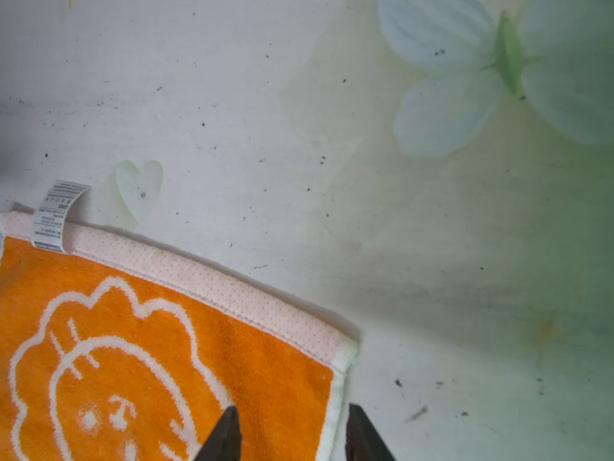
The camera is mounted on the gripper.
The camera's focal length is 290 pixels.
The orange towel located at (123, 339) never gets reached by a sideways scan starting at the image centre if the scan goes which way, right or left?
Answer:
Right.
Tapping the orange towel located at (123, 339) on its left edge sends it which way, toward the centre or away from the centre of the image?
Answer:
Toward the centre.
From the camera's view, if a tape measure were pulled out from the barcode tag located at (63, 194) to reach the gripper, which way would it extend, left or right?
Answer:
Right.
